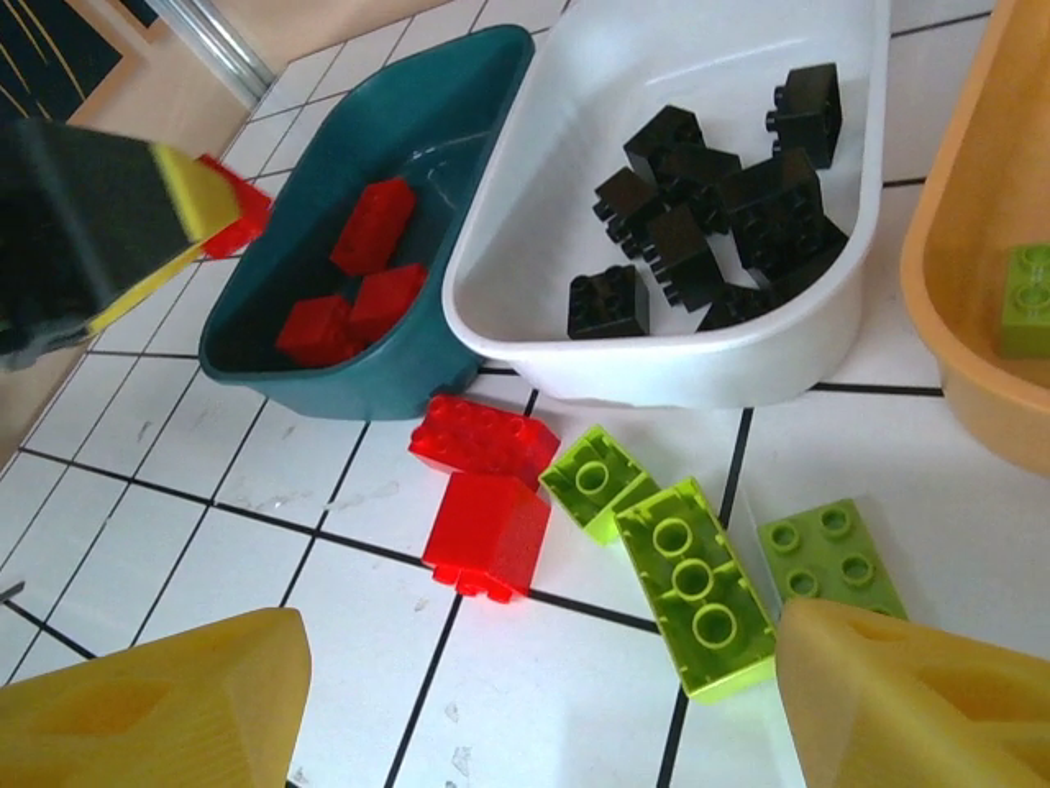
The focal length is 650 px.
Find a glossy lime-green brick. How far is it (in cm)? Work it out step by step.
Pixel: (716, 627)
Edges: (661, 493), (741, 689)
Size in the image = sqrt((741 - 661)^2 + (689 - 493)^2) = 212 px
Real size: about 6.6 cm
Distance from the camera = focal length * real size / size in the image = 650 * 6.6 / 212 = 20.2 cm
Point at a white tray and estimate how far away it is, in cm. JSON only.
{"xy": [617, 58], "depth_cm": 36.1}
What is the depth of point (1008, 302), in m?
0.202
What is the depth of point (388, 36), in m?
0.634
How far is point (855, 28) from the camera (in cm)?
30.3
